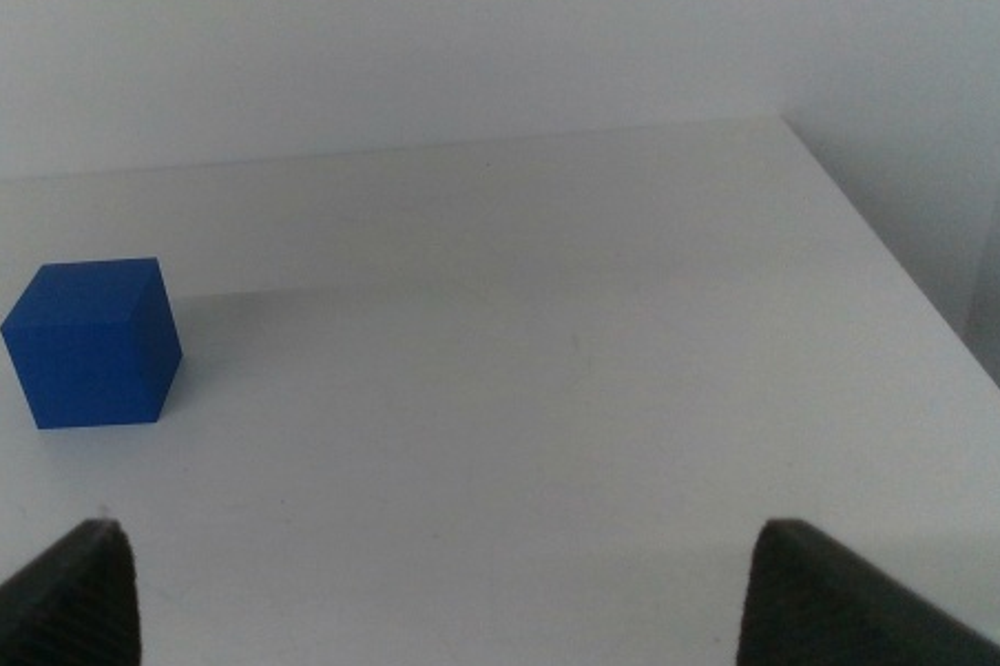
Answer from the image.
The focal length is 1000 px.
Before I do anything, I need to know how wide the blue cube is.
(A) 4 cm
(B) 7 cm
B
